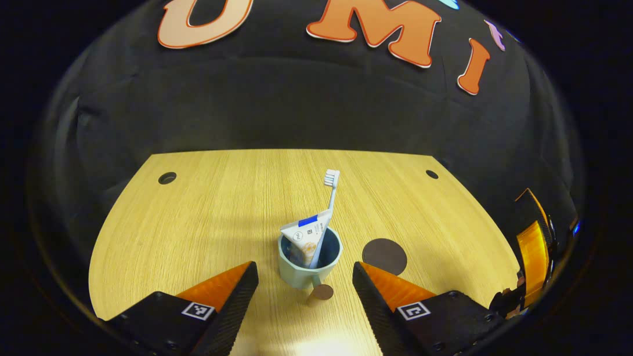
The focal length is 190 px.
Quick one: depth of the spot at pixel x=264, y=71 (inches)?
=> 14.6 in.
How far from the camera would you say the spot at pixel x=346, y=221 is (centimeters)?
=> 34.2 cm.
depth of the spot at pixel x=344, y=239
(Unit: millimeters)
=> 304 mm.
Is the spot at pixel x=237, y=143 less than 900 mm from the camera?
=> Yep.
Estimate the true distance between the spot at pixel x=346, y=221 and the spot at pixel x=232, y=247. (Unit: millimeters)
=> 213 mm.
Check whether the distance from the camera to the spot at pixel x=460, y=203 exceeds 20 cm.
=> Yep.
